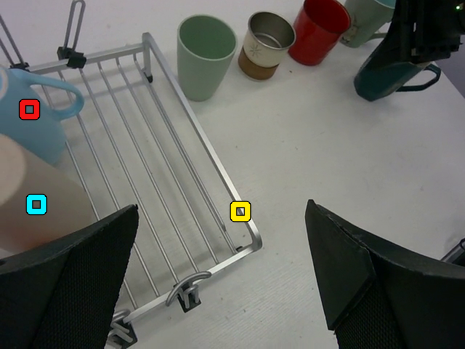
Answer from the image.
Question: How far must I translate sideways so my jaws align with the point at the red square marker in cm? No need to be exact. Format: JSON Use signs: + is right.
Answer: {"right_cm": -18}

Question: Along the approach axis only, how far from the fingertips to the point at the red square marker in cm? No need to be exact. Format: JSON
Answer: {"answer_cm": 13}

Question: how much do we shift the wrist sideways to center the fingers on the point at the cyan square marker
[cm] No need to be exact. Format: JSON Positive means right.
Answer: {"right_cm": -13}

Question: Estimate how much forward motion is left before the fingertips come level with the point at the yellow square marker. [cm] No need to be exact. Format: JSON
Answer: {"answer_cm": 9}

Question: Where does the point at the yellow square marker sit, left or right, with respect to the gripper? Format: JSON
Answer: {"answer": "right"}

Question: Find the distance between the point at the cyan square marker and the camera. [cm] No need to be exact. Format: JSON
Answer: {"answer_cm": 20}

